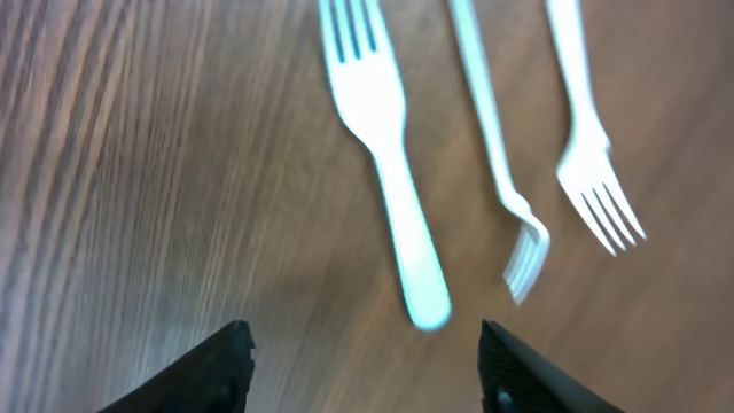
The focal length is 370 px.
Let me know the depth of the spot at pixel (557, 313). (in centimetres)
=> ~23.3 centimetres.
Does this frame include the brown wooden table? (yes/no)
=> Yes.
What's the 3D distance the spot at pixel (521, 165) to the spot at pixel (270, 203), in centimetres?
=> ~12.0 centimetres.
